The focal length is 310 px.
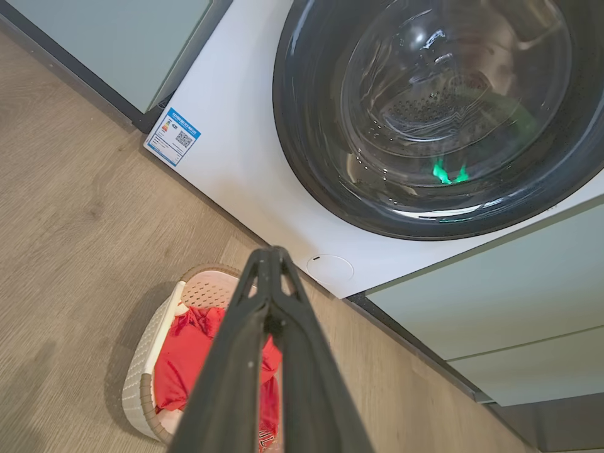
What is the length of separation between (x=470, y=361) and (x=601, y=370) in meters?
0.359

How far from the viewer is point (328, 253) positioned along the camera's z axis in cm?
71.2

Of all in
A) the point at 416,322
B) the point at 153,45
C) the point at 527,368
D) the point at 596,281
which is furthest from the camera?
the point at 527,368

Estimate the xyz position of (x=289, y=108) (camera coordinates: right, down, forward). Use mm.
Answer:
(-19, -178, 459)

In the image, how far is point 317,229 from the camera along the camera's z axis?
66.5 cm

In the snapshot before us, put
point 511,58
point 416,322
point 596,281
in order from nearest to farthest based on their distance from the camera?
point 511,58, point 596,281, point 416,322

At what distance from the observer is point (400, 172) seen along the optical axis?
1.760 feet

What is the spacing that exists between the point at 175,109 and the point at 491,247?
0.665m

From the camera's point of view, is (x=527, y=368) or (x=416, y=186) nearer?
(x=416, y=186)

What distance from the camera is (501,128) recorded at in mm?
469

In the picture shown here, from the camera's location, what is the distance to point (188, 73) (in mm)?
477

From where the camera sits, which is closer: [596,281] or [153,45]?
[153,45]

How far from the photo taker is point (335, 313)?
33.11 inches

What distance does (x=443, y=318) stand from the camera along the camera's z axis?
2.791 feet

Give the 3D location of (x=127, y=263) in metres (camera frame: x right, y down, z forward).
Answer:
(-0.293, 0.062, 0.496)

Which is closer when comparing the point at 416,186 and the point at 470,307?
the point at 416,186

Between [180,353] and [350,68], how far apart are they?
480mm

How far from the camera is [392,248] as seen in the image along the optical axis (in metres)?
0.666

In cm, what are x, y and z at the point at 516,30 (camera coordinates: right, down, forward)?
(26.5, -24.3, 38.0)

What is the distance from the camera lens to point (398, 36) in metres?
0.411

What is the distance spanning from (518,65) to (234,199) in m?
0.514

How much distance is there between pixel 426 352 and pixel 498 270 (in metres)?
0.431

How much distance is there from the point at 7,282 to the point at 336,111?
1.716 feet
